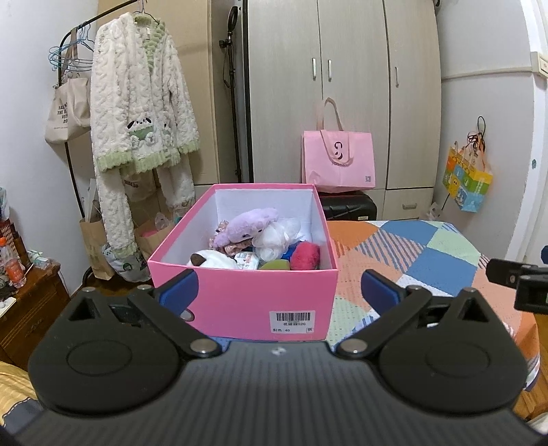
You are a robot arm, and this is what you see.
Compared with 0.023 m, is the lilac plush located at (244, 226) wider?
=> Yes
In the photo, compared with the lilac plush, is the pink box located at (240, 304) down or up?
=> down
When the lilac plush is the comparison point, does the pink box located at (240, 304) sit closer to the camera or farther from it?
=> closer
